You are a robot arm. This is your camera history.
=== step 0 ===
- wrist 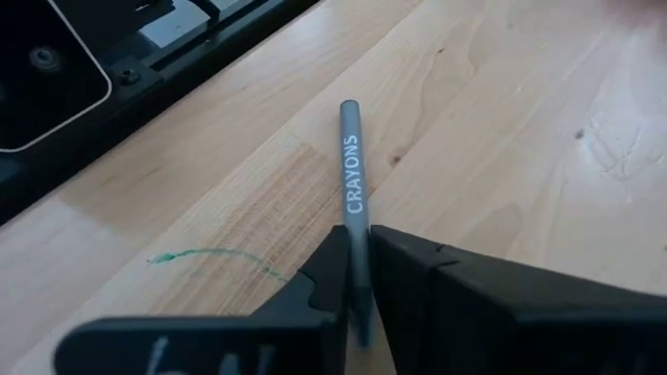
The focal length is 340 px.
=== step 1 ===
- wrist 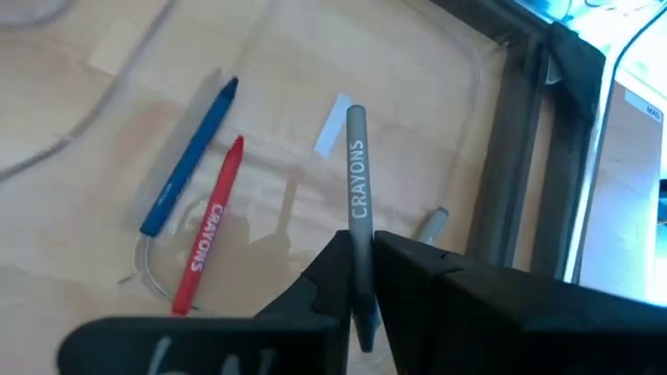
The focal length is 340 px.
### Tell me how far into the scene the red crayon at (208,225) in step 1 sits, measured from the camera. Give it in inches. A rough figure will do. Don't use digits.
Seven inches

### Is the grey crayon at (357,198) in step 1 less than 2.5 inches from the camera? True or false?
False

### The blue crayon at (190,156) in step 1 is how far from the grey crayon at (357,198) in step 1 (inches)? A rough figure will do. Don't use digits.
Four inches

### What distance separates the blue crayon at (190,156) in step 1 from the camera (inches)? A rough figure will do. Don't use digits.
Seven inches

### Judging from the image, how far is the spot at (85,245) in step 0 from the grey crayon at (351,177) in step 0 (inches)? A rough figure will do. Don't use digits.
Four inches

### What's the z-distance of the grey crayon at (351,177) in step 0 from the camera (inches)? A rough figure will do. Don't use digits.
Five inches

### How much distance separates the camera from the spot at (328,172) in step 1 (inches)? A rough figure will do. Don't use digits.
Eight inches

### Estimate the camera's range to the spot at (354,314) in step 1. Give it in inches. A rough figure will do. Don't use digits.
Four inches

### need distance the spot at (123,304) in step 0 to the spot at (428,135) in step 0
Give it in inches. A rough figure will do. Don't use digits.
Five inches

